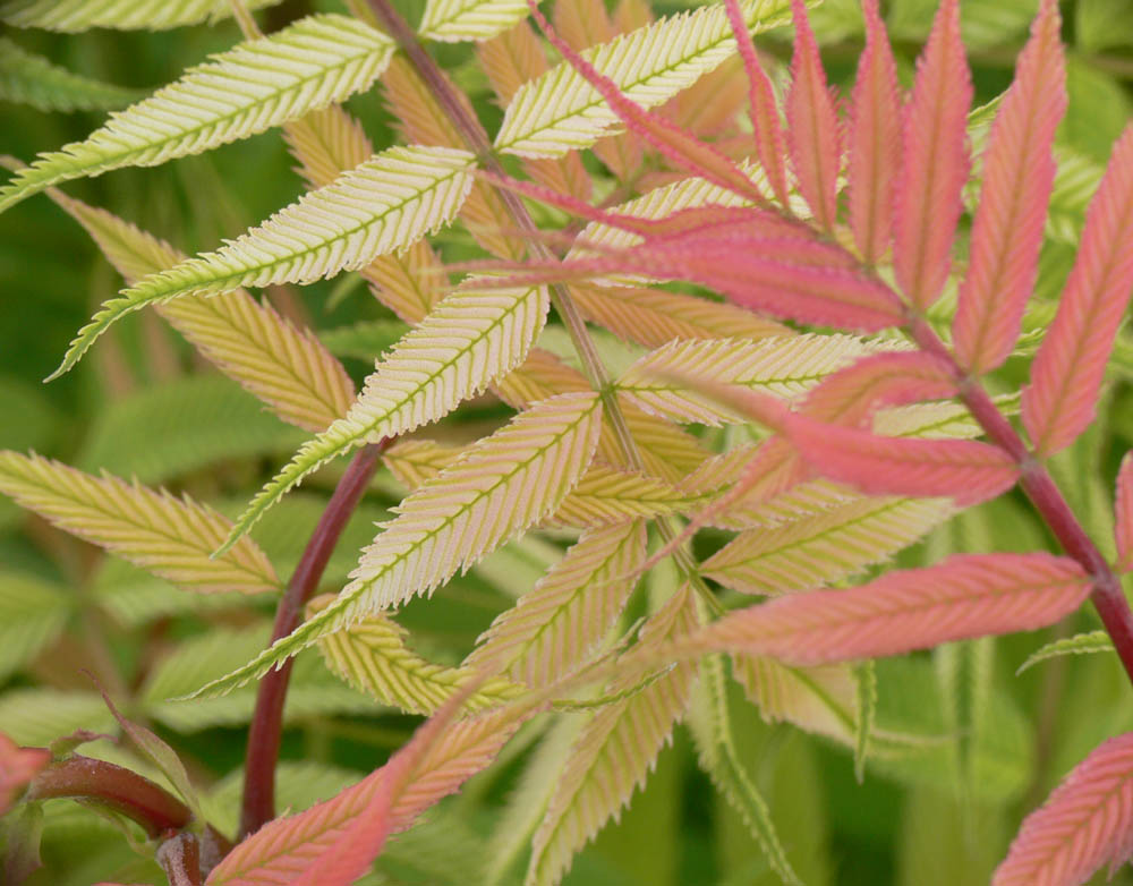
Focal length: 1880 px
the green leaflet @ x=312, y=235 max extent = 3.0 inches
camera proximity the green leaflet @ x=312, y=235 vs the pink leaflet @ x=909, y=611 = the pink leaflet
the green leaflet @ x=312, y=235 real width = 0.5 inches
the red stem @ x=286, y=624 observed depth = 12.9 inches
